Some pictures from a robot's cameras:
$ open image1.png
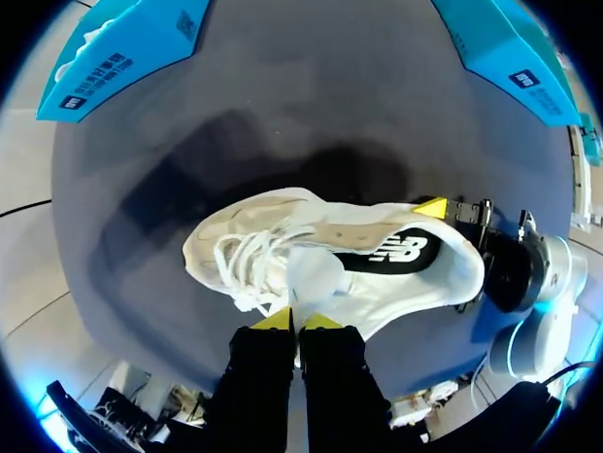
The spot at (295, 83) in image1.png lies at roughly 7.7 inches from the camera.
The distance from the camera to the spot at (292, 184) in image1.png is 8.6 inches.
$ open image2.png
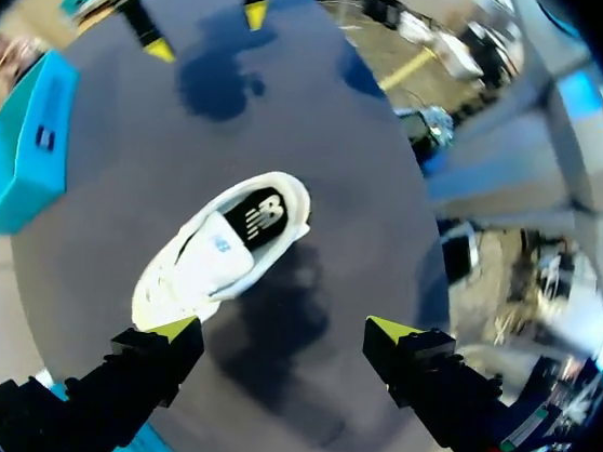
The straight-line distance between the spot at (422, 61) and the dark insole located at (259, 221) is 81.0 inches.
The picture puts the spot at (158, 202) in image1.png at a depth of 9.0 inches.
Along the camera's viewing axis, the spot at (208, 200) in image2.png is 12.0 inches out.
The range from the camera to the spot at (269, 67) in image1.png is 7.5 inches.
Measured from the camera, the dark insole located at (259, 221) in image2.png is 10.6 inches away.
